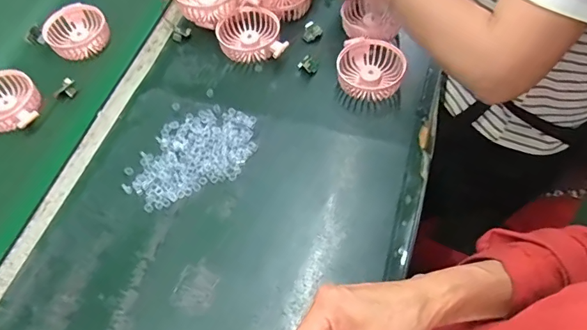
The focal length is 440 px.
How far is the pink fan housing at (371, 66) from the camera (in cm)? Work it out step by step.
Opposite edges: (336, 70), (406, 70)
True size: about 9.5 cm
Size in the image = 406 - 336 = 70 px
Depth = focal length * true size / size in the image = 440 * 9.5 / 70 = 59.7 cm
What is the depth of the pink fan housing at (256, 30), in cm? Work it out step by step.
Opposite edges: (218, 43), (288, 43)
True size: about 10.1 cm
Size in the image = 288 - 218 = 70 px
Depth = focal length * true size / size in the image = 440 * 10.1 / 70 = 63.5 cm
